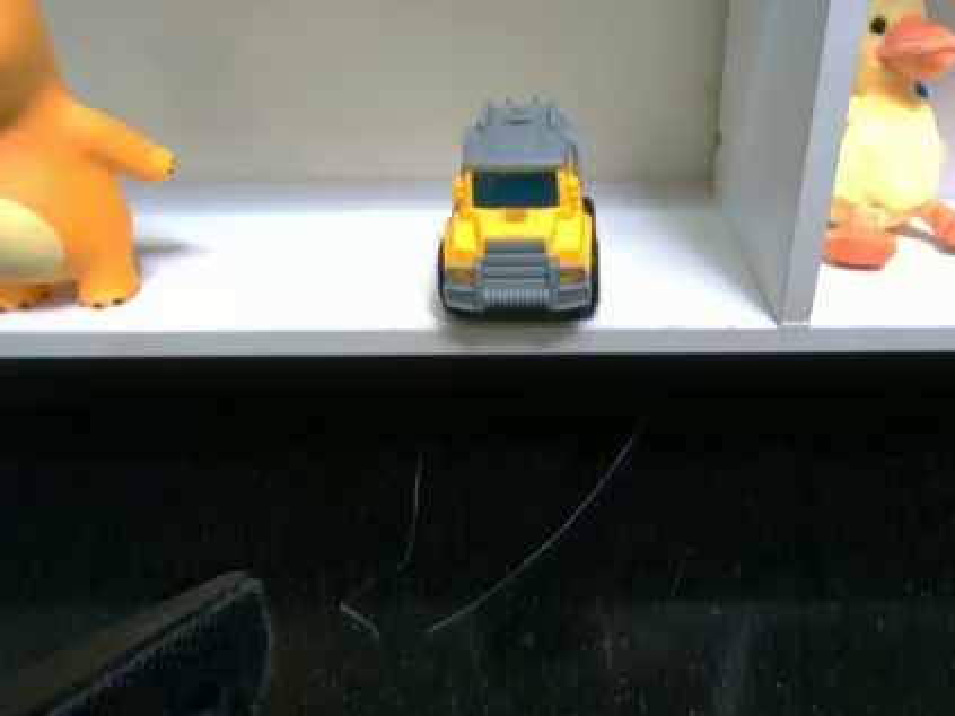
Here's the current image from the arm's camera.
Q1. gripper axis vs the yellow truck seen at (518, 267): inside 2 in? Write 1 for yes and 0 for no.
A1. 1

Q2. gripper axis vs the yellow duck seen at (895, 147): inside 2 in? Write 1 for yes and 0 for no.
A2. 0

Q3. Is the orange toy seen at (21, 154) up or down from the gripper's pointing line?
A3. Go up.

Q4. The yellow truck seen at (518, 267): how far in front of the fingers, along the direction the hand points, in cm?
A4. 19.0 cm along the approach axis.

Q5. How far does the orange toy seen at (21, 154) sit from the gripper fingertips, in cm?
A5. I'd put it at 30.1 cm.

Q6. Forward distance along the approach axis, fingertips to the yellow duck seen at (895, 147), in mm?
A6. That'd be 294 mm.

